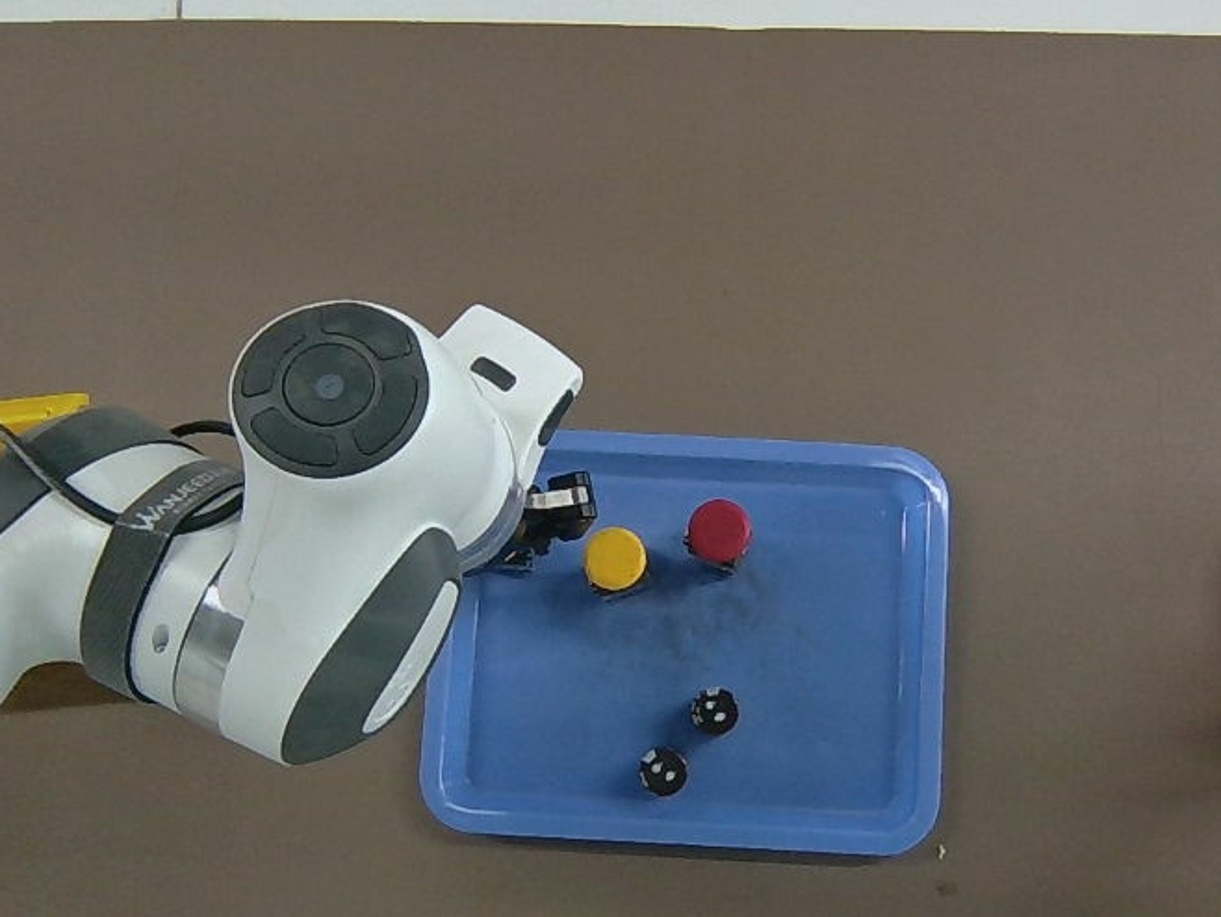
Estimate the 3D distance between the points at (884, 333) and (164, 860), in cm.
59.6
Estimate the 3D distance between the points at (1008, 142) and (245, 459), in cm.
63.3
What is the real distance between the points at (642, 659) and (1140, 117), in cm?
51.3
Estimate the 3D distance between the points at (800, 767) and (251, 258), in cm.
51.4
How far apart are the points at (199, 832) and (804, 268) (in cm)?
55.6
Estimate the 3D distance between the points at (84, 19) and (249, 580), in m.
0.648
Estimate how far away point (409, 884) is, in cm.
83.7
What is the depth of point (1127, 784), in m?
0.842
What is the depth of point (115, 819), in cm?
83.6
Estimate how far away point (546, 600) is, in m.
0.850
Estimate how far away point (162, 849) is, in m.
0.832
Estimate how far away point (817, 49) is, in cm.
89.0
